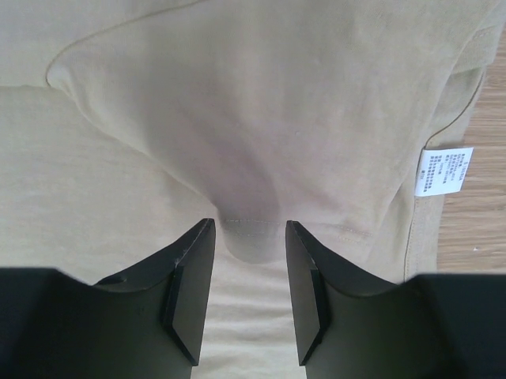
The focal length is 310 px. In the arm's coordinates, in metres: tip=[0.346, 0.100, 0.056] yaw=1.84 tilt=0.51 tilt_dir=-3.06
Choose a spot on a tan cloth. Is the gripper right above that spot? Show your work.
Tan cloth: at (257, 114)
Where the gripper would land: (243, 197)
Offset right in the picture ≈ 0.007 m
Offset up in the picture ≈ 0.049 m
Picture right, in the arm's axes = (cos(yaw), sin(yaw)) = (cos(1.84), sin(1.84)) = (-0.266, 0.964)
Picture up, in the arm's axes = (-sin(yaw), cos(yaw)) = (-0.964, -0.266)
Move = offset right × picture right + offset up × picture up = 0.007 × (-0.266, 0.964) + 0.049 × (-0.964, -0.266) = (-0.049, -0.006) m
New position = tip + move = (0.346, 0.100) + (-0.049, -0.006) = (0.297, 0.094) m
Distance to move = √((-0.049)² + (-0.006)²) = 0.049 m
Lined up (within 0.02 m)? 0.049 ≥ 0.02, so no
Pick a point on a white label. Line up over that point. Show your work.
White label: at (443, 167)
Where the gripper would land: (243, 197)
Offset right in the picture ≈ 0.123 m
Offset up in the picture ≈ 0.016 m
Picture right, in the arm's axes = (cos(yaw), sin(yaw)) = (cos(1.84), sin(1.84)) = (-0.266, 0.964)
Picture up, in the arm's axes = (-sin(yaw), cos(yaw)) = (-0.964, -0.266)
Move = offset right × picture right + offset up × picture up = 0.123 × (-0.266, 0.964) + 0.016 × (-0.964, -0.266) = (-0.048, 0.114) m
New position = tip + move = (0.346, 0.100) + (-0.048, 0.114) = (0.298, 0.214) m
Distance to move = √((-0.048)² + 0.114²) = 0.124 m
Lined up already (within 0.02 m)? 0.124 ≥ 0.02, so no
